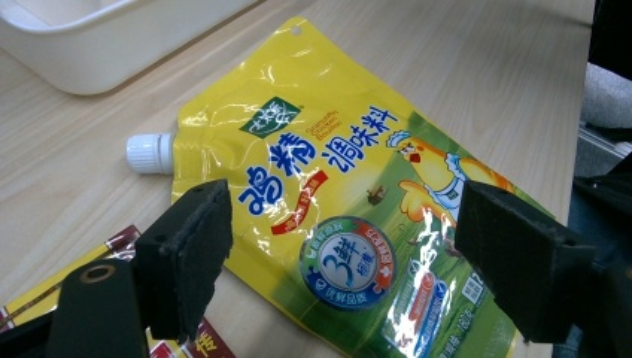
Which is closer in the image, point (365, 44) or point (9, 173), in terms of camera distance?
point (9, 173)

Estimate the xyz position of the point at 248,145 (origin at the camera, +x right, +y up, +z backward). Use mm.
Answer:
(-36, 18, -170)

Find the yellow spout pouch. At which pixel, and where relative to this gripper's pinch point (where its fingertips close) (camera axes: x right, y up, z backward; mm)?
(351, 224), offset (7, -14, -39)

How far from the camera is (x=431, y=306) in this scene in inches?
5.40

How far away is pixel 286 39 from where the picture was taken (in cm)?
21.2

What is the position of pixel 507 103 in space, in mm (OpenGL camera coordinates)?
(147, 58, -247)

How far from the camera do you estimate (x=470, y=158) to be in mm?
186

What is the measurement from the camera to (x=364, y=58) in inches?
9.73

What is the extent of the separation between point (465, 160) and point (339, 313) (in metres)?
0.112

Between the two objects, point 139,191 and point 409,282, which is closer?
point 409,282

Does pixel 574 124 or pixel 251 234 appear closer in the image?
pixel 251 234

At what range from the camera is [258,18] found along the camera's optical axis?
25.2 centimetres

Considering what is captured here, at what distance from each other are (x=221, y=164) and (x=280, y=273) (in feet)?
0.205

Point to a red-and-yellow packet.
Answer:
(45,306)

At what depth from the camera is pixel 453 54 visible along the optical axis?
0.268m

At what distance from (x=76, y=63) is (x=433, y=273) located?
0.676ft

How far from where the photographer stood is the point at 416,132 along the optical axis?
19.0 centimetres

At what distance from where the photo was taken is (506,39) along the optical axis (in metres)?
0.292

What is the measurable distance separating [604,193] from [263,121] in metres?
0.365
